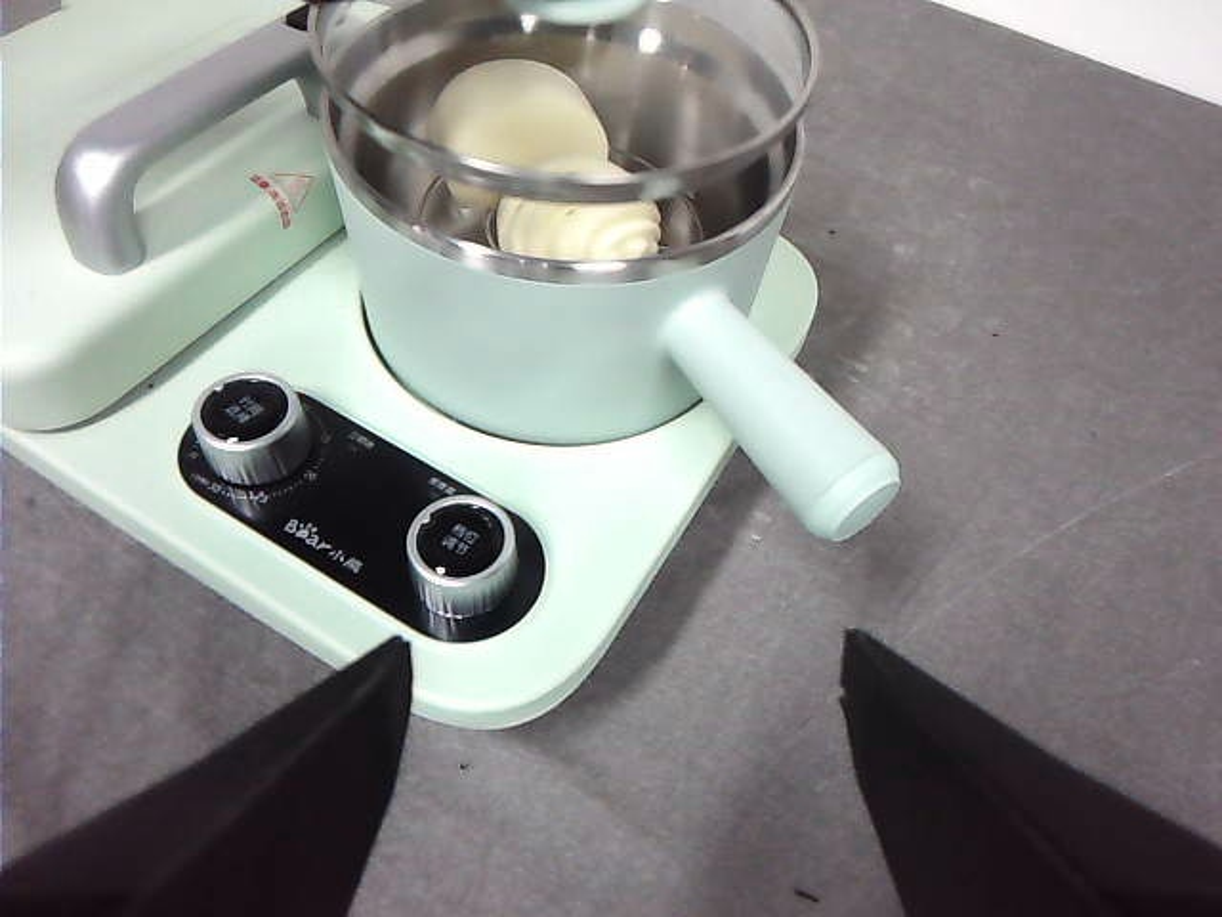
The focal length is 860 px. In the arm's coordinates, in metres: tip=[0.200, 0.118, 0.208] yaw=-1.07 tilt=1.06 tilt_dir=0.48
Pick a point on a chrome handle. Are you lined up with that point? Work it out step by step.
Chrome handle: pixel (107, 157)
Where the gripper would land, going straight down: below the image
Offset right in the image ≈ -0.162 m
Offset up in the image ≈ 0.187 m
Image right, in the arm's axes = (cos(yaw), sin(yaw)) = (cos(-1.07), sin(-1.07)) = (0.480, -0.877)
Image up, in the arm's axes = (-sin(yaw), cos(yaw)) = (0.877, 0.480)
Move = offset right · image right + offset up · image up = -0.162 · (0.480, -0.877) + 0.187 · (0.877, 0.480) = (0.086, 0.232) m
Goal = tip + move = (0.200, 0.118) + (0.086, 0.232) = (0.286, 0.350) m
Length of the move = √(0.086² + 0.232²) = 0.247 m
Lined up (within 0.02 m)? 0.247 ≥ 0.02, so no
